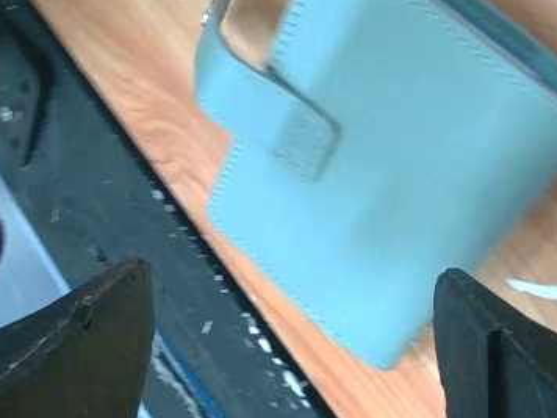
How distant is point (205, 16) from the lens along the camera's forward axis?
0.686 feet

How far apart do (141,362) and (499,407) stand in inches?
3.04

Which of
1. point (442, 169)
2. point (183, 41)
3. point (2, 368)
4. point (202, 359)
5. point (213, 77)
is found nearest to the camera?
point (2, 368)

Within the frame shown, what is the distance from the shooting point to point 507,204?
148mm

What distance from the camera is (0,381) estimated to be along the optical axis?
84 mm

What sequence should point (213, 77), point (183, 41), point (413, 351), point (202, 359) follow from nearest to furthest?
point (213, 77), point (413, 351), point (183, 41), point (202, 359)

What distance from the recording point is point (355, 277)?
184mm

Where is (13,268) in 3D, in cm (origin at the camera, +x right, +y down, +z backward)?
(-16.8, 3.8, -43.8)

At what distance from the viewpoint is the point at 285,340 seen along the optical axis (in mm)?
251

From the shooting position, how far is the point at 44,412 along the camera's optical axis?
94 millimetres

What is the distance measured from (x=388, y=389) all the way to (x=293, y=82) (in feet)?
0.352

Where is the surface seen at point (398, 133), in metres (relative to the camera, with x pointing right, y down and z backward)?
(0.029, -0.018, -0.157)

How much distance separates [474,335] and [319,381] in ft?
0.474

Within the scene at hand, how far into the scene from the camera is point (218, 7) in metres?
0.198

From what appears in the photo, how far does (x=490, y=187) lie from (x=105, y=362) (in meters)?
0.088

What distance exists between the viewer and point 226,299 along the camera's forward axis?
273mm

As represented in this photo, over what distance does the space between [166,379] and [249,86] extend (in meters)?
0.187

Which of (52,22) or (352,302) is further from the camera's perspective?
(52,22)

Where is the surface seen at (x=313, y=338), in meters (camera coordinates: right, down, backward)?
(0.013, 0.046, -0.239)

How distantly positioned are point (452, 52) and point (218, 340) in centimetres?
18.1

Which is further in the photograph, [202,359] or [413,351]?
[202,359]

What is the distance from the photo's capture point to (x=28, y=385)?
9.0 cm

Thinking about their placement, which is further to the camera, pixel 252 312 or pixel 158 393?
pixel 158 393
